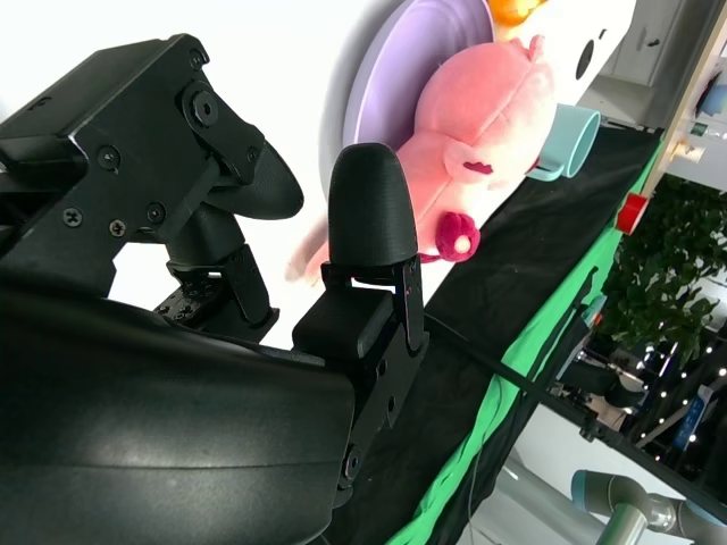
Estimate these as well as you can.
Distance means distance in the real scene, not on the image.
The vector from the point at (x=535, y=476) to the point at (x=491, y=154) has a length of 57.8 inches.
The straight-line distance between the point at (x=598, y=378) and the point at (x=448, y=382) is 87.2 inches.
Along the camera's viewing axis, the point at (x=491, y=154) is 12.4 inches out.
Measured from the camera, the point at (x=416, y=474) is 33.9 inches away.
Comparing the point at (x=448, y=382) and the point at (x=308, y=31), the smaller distance from the camera belongs to the point at (x=308, y=31).
The picture puts the point at (x=377, y=484) at a depth of 34.1 inches.
